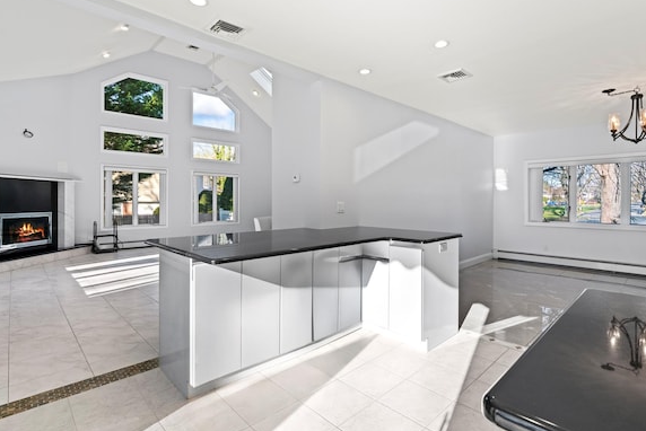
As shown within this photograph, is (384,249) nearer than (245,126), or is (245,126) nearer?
(384,249)

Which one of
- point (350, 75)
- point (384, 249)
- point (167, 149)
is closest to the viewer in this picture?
point (384, 249)

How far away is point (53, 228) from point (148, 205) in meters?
1.90

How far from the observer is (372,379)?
7.72 ft

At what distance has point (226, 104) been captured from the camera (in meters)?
9.49

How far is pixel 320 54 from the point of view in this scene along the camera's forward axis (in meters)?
3.14

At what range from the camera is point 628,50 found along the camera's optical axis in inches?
112

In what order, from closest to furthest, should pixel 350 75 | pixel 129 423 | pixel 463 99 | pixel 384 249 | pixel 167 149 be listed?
pixel 129 423 < pixel 384 249 < pixel 350 75 < pixel 463 99 < pixel 167 149

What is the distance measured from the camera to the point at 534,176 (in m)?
6.69

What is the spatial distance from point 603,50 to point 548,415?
3.67 m

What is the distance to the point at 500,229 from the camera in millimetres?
7002

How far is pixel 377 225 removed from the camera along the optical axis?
435cm

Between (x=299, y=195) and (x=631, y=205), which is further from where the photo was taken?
(x=631, y=205)

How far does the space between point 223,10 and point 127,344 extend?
2820mm

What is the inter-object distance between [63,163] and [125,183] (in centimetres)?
127

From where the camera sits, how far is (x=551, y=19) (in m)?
2.40

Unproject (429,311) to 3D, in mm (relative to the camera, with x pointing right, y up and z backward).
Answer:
(906, -813, -2809)

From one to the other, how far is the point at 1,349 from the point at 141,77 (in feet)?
23.1

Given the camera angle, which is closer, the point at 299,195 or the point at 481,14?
the point at 481,14

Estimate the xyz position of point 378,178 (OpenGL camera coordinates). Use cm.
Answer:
(74, 49, -436)

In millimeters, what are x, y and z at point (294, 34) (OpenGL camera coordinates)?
(-238, 1521, -2771)

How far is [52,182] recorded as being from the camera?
23.2ft

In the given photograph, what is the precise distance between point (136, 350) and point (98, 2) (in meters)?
2.64
